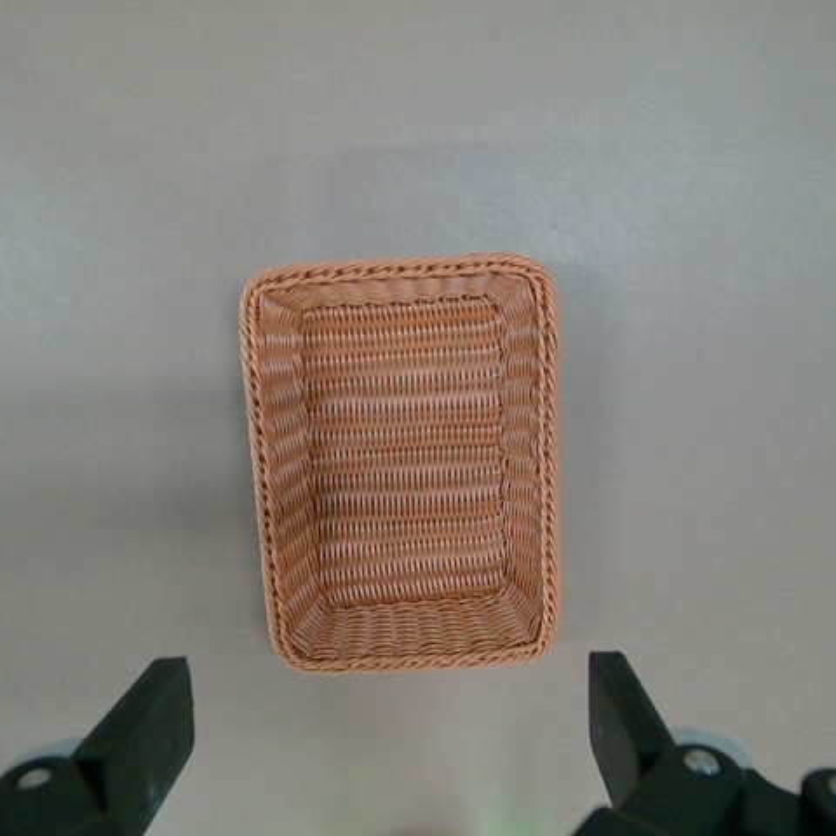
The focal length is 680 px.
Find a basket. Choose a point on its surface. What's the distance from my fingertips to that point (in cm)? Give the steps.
Where the fingertips would meet: at (391, 666), depth ~ 16.4 cm
Basket: at (399, 375), depth ~ 58.4 cm
Forward = object depth - fingertip depth = 58.4 - 16.4 = 42.0 cm
Right of the fingertips ~ -2.1 cm
Down from the fingertips ~ -9.9 cm
Straight-line distance = sqrt(forward**2 + right**2 + down**2) = sqrt(42.0**2 + (-2.1)**2 + (-9.9)**2) = 43.2 cm
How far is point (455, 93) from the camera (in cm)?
54.2
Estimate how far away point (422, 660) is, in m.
0.576
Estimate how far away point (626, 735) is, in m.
0.118
